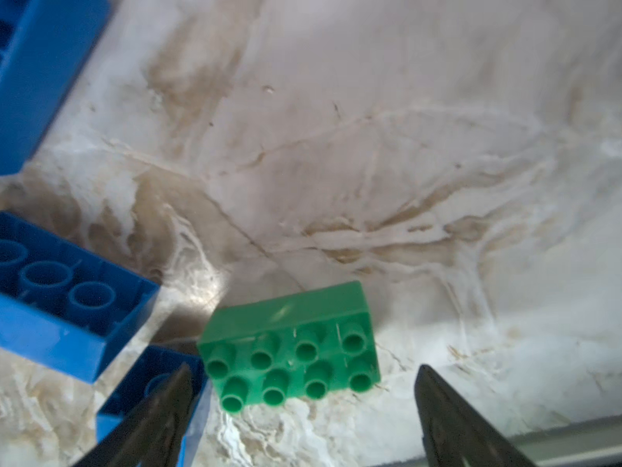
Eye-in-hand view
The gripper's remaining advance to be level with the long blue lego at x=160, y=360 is 0.015 m.
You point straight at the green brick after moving 0.003 m left and 0.013 m up.
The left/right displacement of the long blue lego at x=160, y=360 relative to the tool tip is 0.060 m left.
